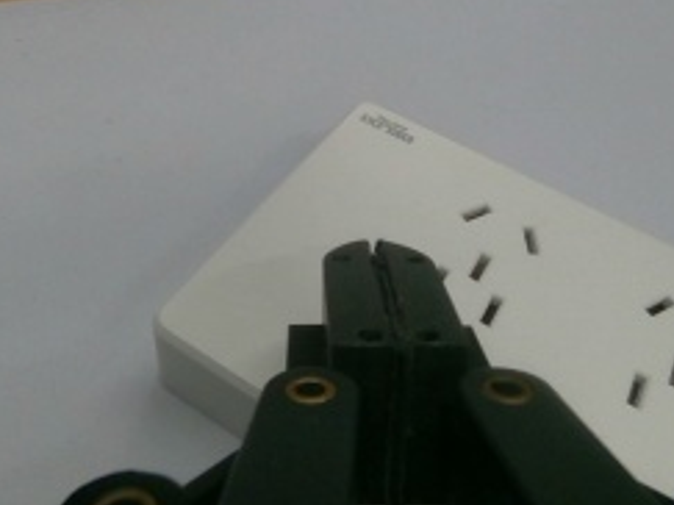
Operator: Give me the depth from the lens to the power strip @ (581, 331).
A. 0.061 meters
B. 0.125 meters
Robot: B
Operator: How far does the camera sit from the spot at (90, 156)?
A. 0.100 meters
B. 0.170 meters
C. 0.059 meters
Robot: B
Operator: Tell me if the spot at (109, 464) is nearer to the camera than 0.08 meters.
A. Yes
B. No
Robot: B
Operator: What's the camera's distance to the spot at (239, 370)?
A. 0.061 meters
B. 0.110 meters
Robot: B
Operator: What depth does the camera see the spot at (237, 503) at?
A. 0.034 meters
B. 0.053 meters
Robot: B
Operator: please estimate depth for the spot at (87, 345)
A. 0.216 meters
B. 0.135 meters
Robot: B
